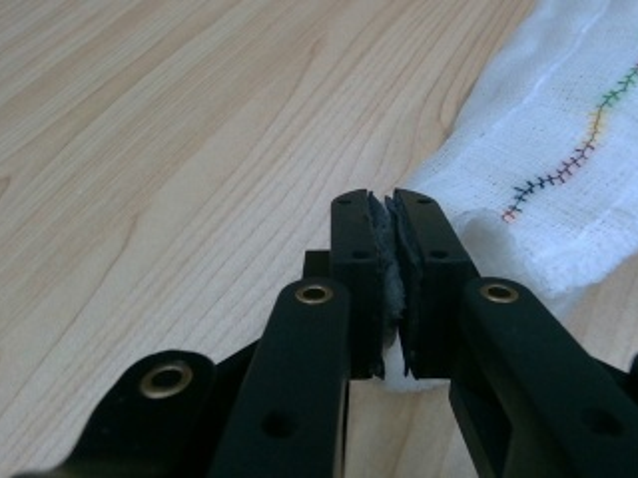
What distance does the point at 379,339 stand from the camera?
87 millimetres

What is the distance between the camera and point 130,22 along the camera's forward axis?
22.9cm

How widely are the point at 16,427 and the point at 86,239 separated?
65mm

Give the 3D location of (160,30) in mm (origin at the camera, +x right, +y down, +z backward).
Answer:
(-79, -104, -222)

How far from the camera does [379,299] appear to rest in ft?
0.281

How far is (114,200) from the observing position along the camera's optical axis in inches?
6.89

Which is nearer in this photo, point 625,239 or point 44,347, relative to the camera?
point 625,239

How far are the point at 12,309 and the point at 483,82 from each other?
19.6 cm

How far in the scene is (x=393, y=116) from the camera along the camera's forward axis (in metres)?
0.174

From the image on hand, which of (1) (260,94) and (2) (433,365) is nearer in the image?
(2) (433,365)

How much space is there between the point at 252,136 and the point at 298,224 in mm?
48

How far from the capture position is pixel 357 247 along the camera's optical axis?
88 millimetres

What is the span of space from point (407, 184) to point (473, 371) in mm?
85

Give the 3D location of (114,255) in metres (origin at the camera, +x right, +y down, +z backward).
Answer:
(-0.074, 0.006, -0.163)

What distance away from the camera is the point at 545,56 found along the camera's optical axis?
0.157 m

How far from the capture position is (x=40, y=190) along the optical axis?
0.183 meters

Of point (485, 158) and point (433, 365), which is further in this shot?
point (485, 158)
